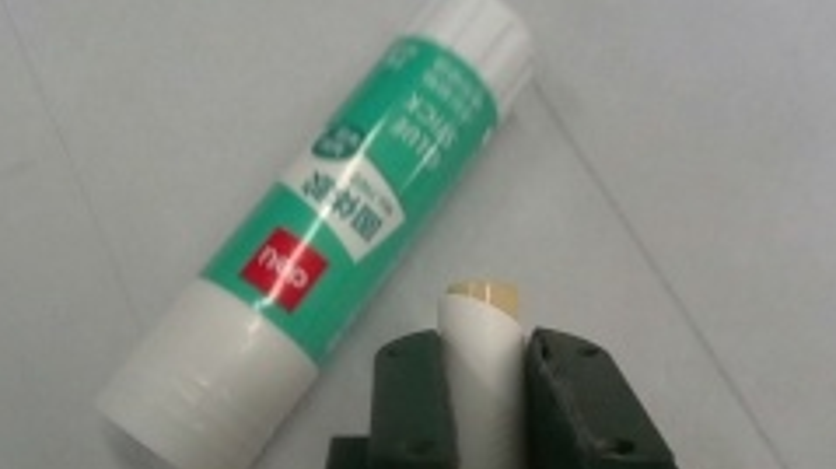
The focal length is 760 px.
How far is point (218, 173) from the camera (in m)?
0.151
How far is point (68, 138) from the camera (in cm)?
15.2
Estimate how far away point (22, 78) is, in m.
0.157
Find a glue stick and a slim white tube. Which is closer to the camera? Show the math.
Glue stick: pixel (334, 225), depth ≈ 12.0 cm
Slim white tube: pixel (484, 330), depth ≈ 9.3 cm
Comparison: 9.3 < 12.0
Answer: slim white tube
